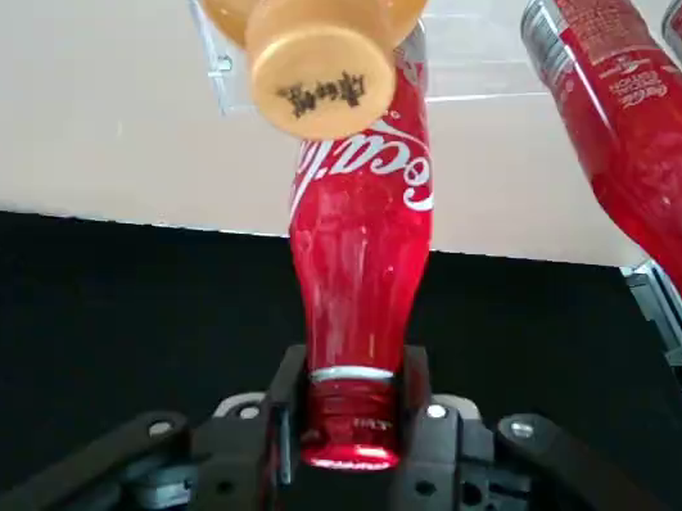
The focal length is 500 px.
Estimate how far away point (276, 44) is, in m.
0.09
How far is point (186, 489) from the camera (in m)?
0.08
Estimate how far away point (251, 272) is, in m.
0.63
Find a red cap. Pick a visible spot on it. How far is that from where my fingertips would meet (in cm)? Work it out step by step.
Where the fingertips would meet: at (358, 371), depth ≈ 15.6 cm
Red cap: at (349, 434), depth ≈ 11.8 cm
Forward = object depth − fingertip depth = 11.8 − 15.6 = -3.8 cm
Right of the fingertips ≈ 0.0 cm
Down from the fingertips ≈ 0.3 cm
Distance = √(forward² + right² + down²) = √((-3.8)² + 0.0² + 0.3²) = 3.8 cm
